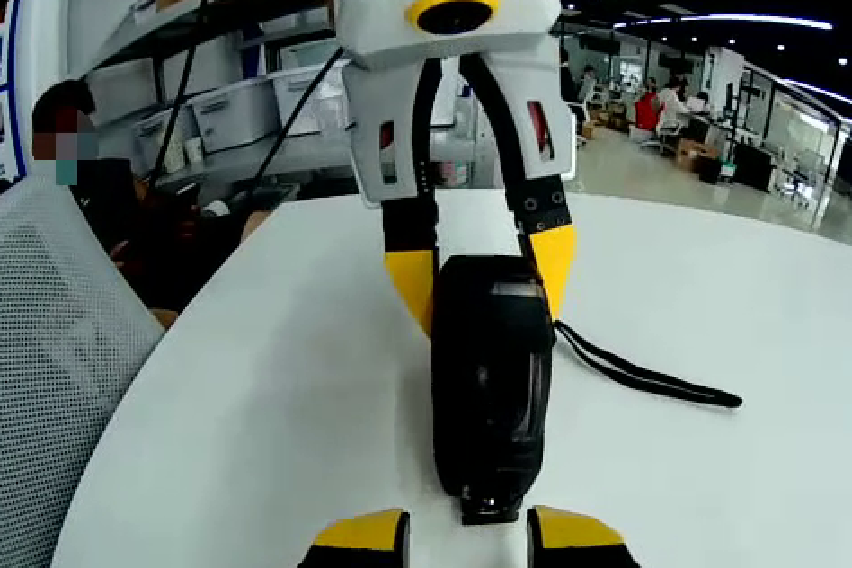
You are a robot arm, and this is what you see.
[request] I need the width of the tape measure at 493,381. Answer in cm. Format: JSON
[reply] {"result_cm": 4.2}
